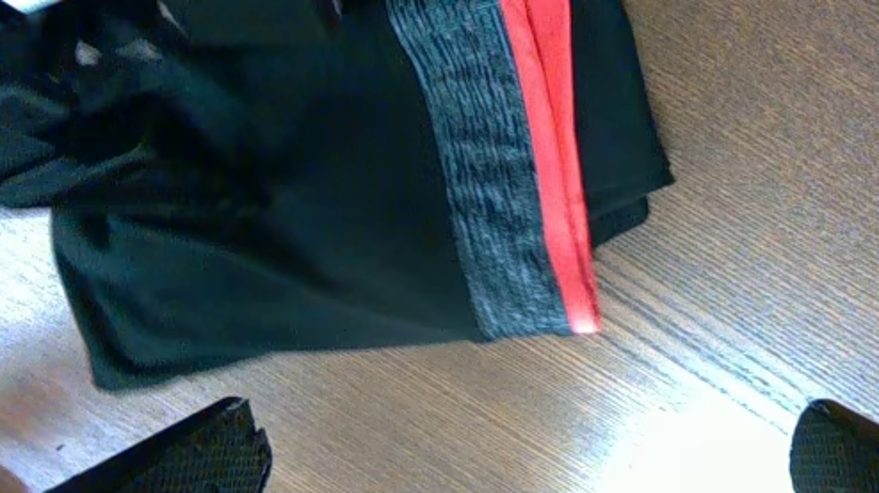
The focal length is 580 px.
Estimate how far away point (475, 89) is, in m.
0.217
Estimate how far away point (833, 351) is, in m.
0.244
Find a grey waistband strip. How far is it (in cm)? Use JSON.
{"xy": [447, 22], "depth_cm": 20.9}
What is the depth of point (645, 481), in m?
0.274
